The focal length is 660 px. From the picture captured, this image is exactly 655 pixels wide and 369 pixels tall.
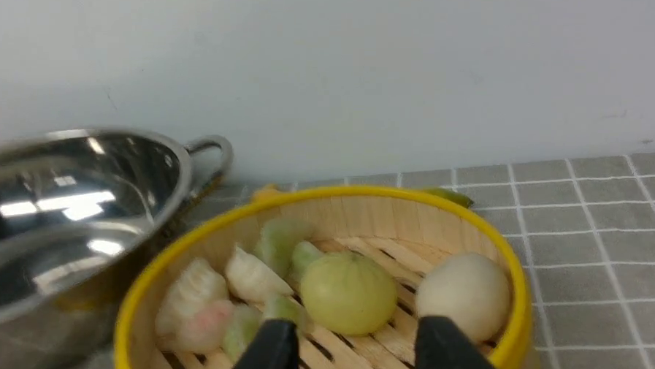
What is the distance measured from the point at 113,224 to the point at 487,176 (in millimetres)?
330

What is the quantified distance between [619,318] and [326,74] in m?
0.306

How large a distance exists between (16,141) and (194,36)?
0.615ft

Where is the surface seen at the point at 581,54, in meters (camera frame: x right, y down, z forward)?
(0.207, -0.106, 0.542)

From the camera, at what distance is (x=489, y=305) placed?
0.344 m

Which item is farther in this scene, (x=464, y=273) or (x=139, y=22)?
(x=139, y=22)

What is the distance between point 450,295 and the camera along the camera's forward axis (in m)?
0.350

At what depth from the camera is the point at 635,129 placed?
1.866 ft

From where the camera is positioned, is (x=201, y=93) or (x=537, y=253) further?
(x=201, y=93)

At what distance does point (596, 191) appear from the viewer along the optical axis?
52.1cm

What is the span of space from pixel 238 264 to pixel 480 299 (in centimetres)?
16.1

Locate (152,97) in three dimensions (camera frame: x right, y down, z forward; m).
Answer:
(-0.159, -0.079, 0.603)

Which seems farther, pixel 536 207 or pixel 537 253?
pixel 536 207

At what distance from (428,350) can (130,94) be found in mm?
547

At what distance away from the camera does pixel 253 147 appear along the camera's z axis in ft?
2.028

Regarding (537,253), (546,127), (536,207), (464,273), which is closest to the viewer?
(464,273)

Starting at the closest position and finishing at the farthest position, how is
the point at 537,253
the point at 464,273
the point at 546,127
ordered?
1. the point at 464,273
2. the point at 537,253
3. the point at 546,127

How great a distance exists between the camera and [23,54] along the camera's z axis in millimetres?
593

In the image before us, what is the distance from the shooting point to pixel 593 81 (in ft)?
1.811

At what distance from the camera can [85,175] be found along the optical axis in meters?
0.600

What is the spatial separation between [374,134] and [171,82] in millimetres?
186

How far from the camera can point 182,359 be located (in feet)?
1.309

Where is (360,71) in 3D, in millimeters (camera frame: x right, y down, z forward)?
(28, -97, 569)
